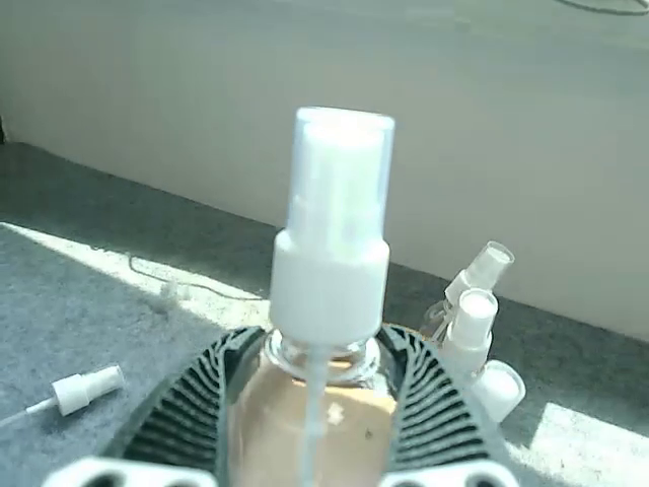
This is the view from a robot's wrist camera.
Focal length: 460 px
distance from camera to pixel (420, 86)?
1) 39.8 centimeters
2) 62.2 centimeters

1

i need the depth for pixel (61, 338)
1) 106.2 centimeters
2) 62.1 centimeters
3) 21.2 centimeters
4) 36.3 centimeters

4

How far back from the lens is pixel (32, 408)?
1) 30.6 centimeters
2) 67.0 centimeters

1

Guess how far pixel (311, 82) is from the lens.
1) 94.9 centimeters
2) 43.7 centimeters

2

Checking: how far is pixel (61, 338) from pixel (311, 82)?
1) 6.9 centimeters
2) 14.6 centimeters
3) 30.9 centimeters

3

Which lies at a shorter distance from the camera: pixel (163, 312) or pixel (203, 171)?
1) pixel (203, 171)
2) pixel (163, 312)

2

What's the z-distance of pixel (449, 208) from the camera?
1) 44.0 centimeters
2) 30.6 centimeters
3) 63.3 centimeters

1

